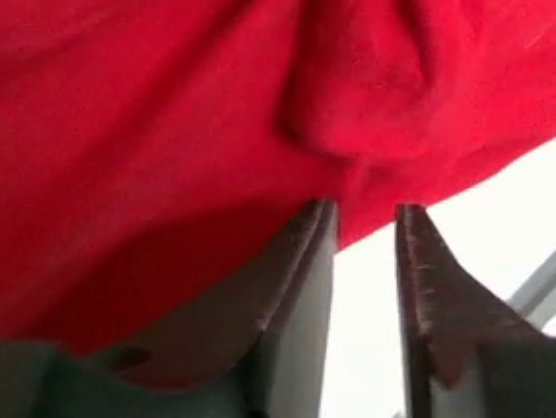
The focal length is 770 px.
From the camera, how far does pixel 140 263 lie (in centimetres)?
14.9

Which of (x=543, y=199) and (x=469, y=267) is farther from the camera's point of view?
(x=543, y=199)

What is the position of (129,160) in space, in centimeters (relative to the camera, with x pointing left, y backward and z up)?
(2.5, -13.5, 0.9)

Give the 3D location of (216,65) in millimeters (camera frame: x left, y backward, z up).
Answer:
(11, -140, 26)

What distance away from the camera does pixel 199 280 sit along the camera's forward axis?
0.343 ft

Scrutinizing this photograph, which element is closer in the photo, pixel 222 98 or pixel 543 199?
pixel 222 98

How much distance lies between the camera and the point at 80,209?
0.132 meters

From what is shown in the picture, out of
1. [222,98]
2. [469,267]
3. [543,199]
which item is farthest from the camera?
[543,199]

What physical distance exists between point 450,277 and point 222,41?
0.062m

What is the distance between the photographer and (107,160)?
133mm

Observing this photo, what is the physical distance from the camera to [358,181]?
184 millimetres

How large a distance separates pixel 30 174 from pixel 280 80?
0.175ft

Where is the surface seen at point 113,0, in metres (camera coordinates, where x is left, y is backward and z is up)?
(0.026, -0.124, 0.033)

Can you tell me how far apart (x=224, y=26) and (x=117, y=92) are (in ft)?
0.078

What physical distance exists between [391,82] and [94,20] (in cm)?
6.9

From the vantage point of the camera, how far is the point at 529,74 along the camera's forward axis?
0.742 feet

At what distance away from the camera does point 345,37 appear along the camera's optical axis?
0.506ft

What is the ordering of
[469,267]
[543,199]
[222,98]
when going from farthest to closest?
[543,199] → [222,98] → [469,267]

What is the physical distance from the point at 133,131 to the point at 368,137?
56 millimetres

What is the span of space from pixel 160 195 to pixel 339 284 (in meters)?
0.072

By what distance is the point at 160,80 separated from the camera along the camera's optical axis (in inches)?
5.34

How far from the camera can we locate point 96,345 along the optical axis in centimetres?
8.4
